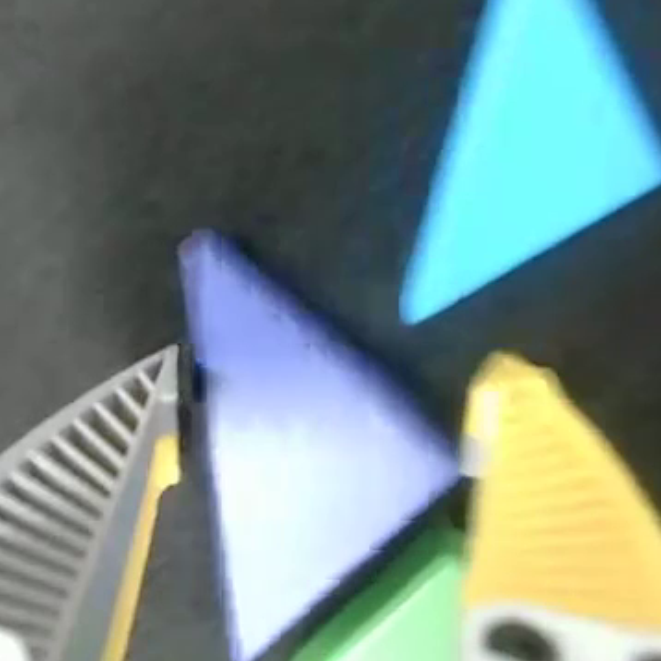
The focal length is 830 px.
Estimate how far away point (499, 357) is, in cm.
12.2
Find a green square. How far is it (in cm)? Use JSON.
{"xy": [388, 647], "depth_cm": 13.0}
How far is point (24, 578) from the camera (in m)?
0.086
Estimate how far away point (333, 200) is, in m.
0.118
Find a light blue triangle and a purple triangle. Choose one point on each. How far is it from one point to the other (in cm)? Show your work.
Light blue triangle: at (552, 144), depth ≈ 11.0 cm
Purple triangle: at (327, 458), depth ≈ 12.7 cm
Difference across the image ≈ 5.3 cm
Depth difference = 12.7 - 11.0 = 1.7 cm
Straight-line distance = √(difference across the image² + depth difference²) = √(5.3² + 1.7²) = 5.6 cm
